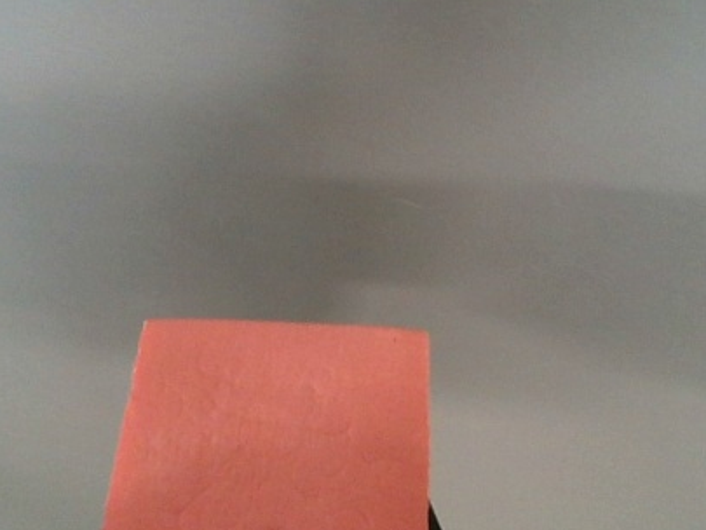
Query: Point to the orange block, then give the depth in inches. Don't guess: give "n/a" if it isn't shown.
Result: [265, 476], 5.4 in
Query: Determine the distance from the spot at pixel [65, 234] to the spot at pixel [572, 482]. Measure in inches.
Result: Around 9.7 in.
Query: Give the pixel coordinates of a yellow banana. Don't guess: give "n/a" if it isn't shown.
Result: n/a
